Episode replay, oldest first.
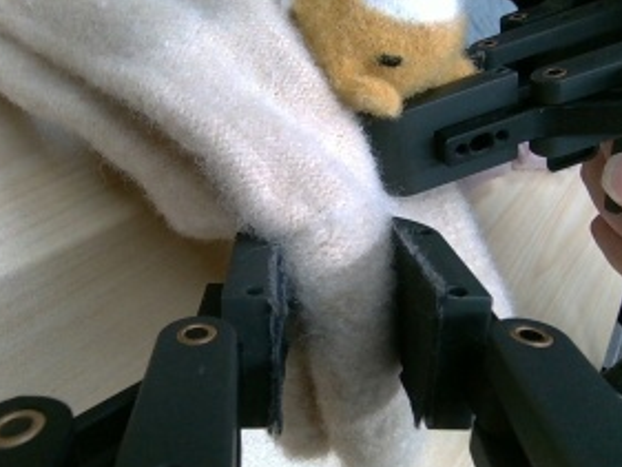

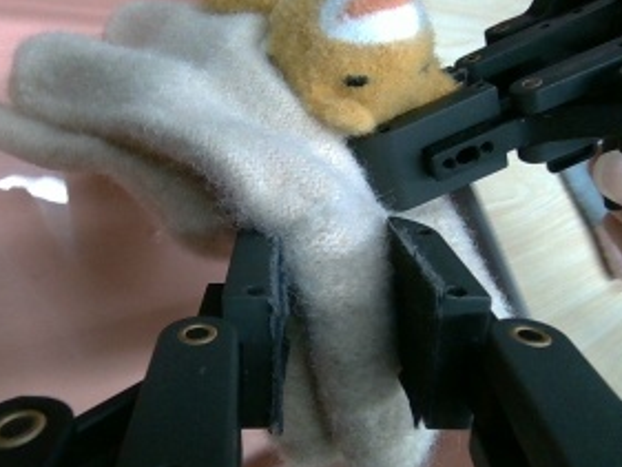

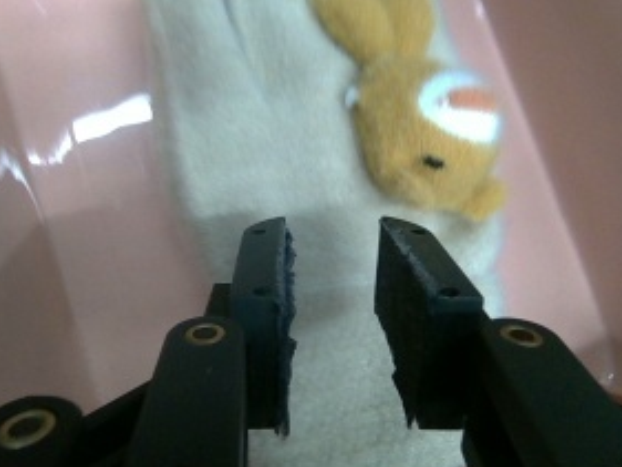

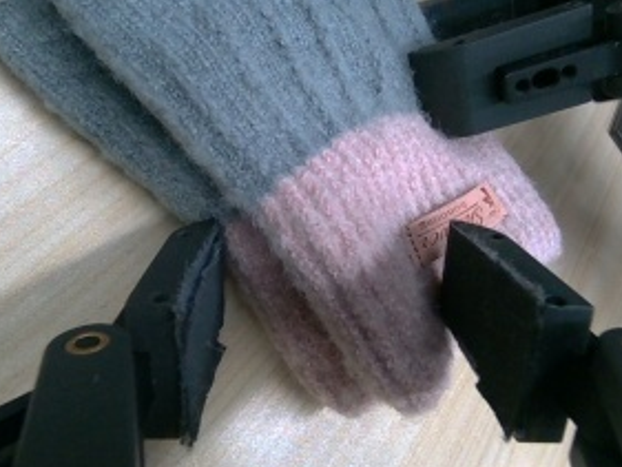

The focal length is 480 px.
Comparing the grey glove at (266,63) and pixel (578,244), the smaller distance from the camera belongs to the grey glove at (266,63).
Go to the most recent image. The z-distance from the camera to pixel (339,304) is 4.1in.
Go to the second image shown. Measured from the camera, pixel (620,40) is 4.8in away.
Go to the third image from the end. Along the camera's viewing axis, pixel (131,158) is 4.0in out.
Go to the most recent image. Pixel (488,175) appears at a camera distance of 5.2in.
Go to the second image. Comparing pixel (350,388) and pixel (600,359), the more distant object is pixel (600,359).
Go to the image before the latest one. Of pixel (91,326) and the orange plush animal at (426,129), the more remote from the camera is pixel (91,326).
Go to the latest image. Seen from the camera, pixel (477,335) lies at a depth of 3.4in.
